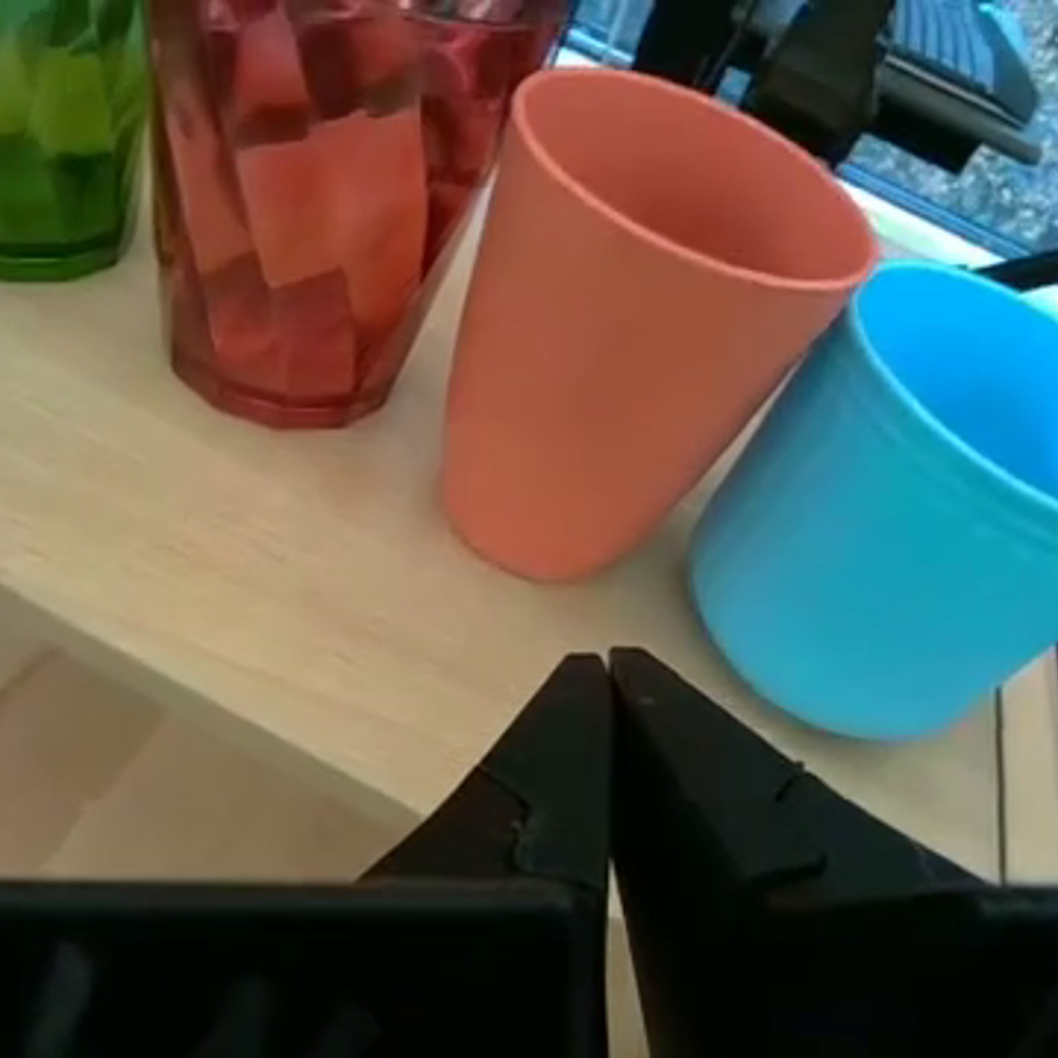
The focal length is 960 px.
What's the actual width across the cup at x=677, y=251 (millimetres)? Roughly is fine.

67

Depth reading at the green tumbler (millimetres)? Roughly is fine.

216

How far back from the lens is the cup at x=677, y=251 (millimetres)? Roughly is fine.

166

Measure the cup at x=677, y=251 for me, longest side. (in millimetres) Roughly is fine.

111

